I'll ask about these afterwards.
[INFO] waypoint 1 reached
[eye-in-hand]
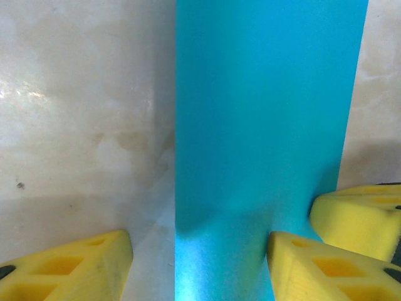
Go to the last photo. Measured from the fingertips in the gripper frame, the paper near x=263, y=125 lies 2.5 centimetres right, 3.9 centimetres up and 2.2 centimetres forward.
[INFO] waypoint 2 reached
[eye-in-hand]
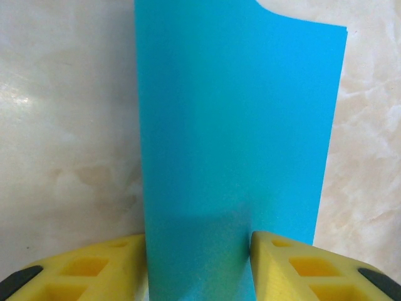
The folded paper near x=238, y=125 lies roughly 4.6 centimetres from the fingertips.
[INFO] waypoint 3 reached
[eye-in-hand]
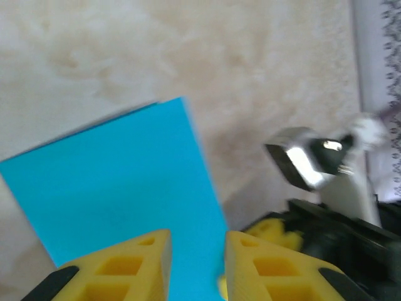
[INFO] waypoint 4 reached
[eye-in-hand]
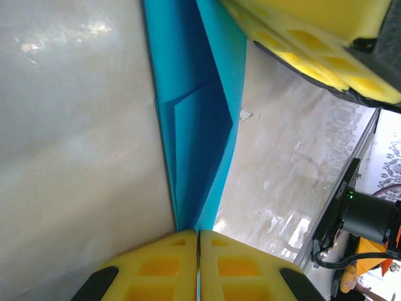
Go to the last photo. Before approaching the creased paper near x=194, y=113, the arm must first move 0.1 centimetres left and 4.9 centimetres up.
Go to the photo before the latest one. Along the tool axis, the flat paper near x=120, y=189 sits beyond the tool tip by 4.7 centimetres.
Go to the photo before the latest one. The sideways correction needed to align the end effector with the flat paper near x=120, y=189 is 4.4 centimetres left.
